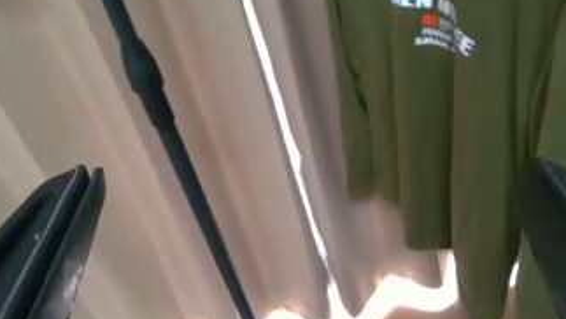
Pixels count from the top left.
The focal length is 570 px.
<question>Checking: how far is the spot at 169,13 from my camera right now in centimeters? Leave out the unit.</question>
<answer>77.8</answer>
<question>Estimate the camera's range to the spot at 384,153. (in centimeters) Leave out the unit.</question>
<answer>80.3</answer>
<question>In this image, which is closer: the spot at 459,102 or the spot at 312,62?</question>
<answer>spot at 459,102</answer>
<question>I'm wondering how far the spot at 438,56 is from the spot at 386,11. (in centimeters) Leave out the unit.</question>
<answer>7.7</answer>
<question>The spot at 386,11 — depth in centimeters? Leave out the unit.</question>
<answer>65.3</answer>
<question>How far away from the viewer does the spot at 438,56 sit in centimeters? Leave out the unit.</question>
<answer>64.5</answer>
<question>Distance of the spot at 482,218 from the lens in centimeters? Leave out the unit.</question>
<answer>66.9</answer>
